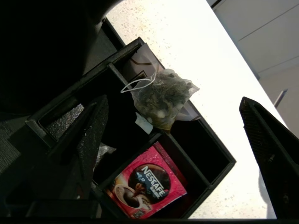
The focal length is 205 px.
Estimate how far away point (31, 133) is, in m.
0.214
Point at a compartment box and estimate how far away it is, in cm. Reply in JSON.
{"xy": [157, 149], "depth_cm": 22.3}
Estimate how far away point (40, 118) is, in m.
0.167
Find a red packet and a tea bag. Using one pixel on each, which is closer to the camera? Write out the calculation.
Red packet: at (148, 189), depth ≈ 22.0 cm
Tea bag: at (163, 98), depth ≈ 17.2 cm
Depths: 17.2 < 22.0
Answer: tea bag
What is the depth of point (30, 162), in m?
0.210
